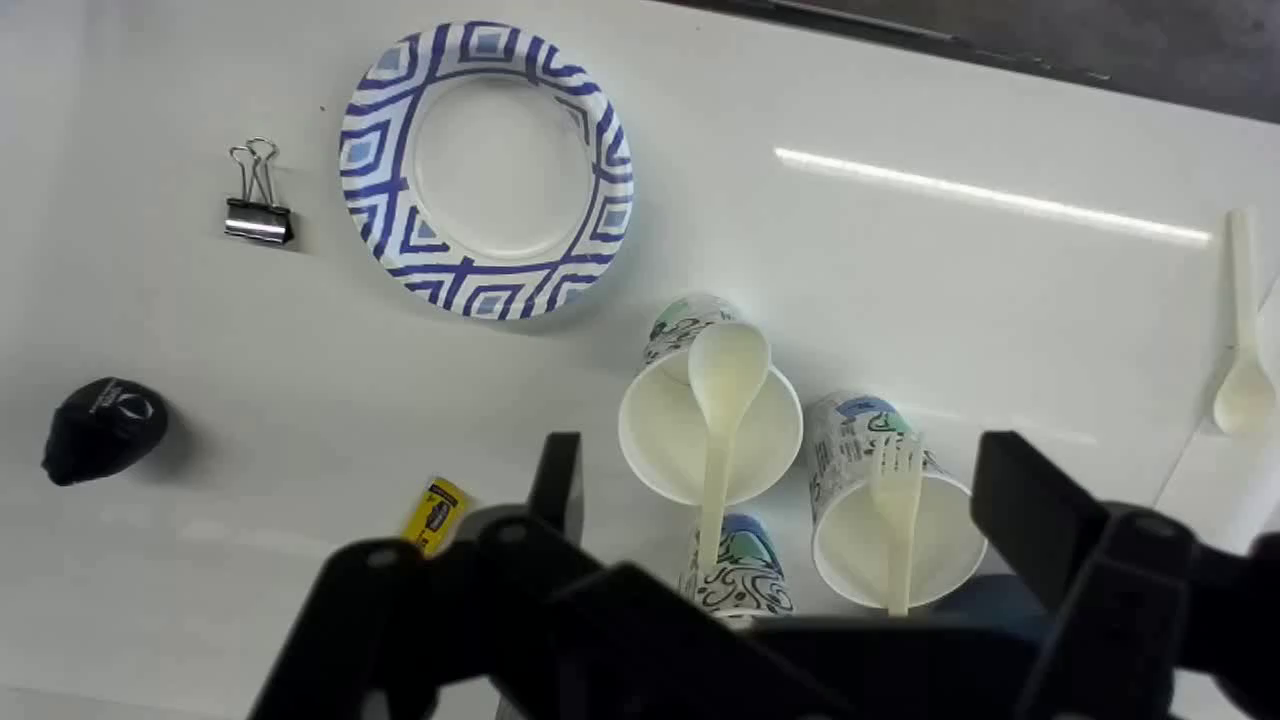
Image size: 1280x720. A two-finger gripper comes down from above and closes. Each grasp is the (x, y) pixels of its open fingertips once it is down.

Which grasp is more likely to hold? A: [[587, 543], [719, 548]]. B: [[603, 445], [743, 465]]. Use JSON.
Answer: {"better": "B", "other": "off_balance"}

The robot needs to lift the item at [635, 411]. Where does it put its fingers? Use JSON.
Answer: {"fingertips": [[596, 419], [746, 443]]}

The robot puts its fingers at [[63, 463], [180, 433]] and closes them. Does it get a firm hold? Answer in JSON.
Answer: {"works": true}

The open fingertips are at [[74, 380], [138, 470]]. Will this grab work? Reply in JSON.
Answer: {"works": true}

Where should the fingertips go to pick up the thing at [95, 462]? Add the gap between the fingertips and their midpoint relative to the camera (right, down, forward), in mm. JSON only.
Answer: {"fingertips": [[60, 381], [156, 467]], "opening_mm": 73, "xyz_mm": [-334, 38, 458]}

